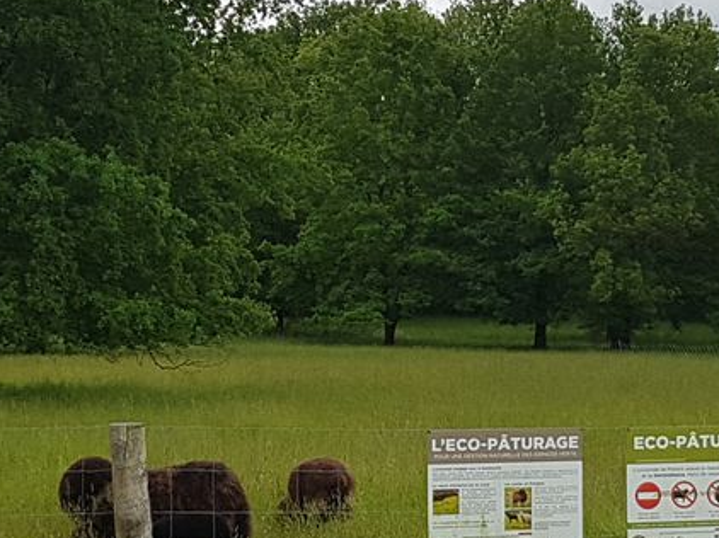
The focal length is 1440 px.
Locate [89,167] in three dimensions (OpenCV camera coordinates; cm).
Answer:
(-489, -182, 2651)

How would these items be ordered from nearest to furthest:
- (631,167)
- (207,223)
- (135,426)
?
(135,426) → (207,223) → (631,167)

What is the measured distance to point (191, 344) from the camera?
95.7ft

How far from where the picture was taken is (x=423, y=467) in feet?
50.6

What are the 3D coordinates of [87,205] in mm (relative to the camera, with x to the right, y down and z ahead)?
(-4996, -1157, 26824)

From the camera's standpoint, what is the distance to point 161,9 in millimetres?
28821

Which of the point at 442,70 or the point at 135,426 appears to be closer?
the point at 135,426

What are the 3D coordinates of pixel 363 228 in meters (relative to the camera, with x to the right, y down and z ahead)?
(0.20, -1.74, 64.29)

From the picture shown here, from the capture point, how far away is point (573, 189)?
6684cm

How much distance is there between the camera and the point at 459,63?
72.6 meters

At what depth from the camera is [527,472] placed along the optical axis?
276 inches

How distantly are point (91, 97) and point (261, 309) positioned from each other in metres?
6.22

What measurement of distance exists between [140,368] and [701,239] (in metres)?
35.1

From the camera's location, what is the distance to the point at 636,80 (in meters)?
65.4

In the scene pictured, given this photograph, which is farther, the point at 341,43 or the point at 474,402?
the point at 341,43

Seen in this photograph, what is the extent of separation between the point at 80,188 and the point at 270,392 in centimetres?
534

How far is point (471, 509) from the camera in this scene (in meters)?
6.93

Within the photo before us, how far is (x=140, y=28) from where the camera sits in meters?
27.5

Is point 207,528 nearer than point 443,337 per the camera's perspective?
Yes

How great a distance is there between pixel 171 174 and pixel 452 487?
79.4ft

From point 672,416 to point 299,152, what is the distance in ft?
47.3

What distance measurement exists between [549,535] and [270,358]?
3814 cm

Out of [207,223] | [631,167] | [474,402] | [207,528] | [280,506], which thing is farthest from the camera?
[631,167]
